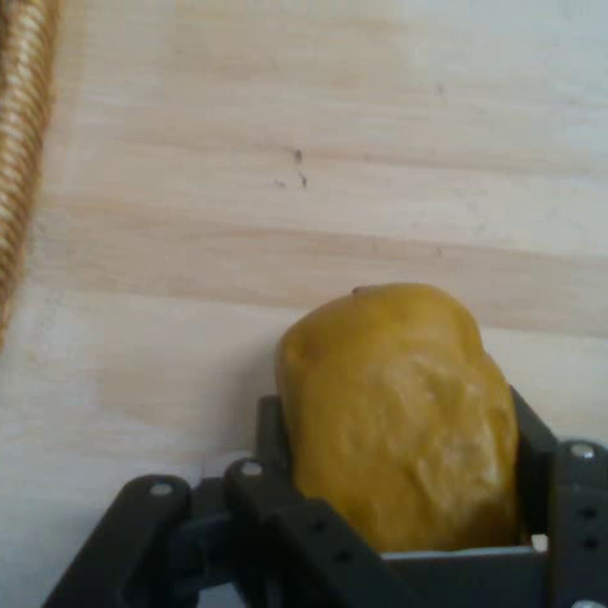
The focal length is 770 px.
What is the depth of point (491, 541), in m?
0.140
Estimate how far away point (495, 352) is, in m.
0.216
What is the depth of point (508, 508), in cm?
14.2
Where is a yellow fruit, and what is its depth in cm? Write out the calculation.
Pixel: (400, 408)
Edge pixels: (288, 428), (514, 409)
Size in pixels = sqrt((514 - 288)^2 + (428 - 409)^2) = 227 px
Physical size ≈ 4.4 cm
Distance = focal length * physical size / size in pixels = 770 * 4.4 / 227 = 14.9 cm
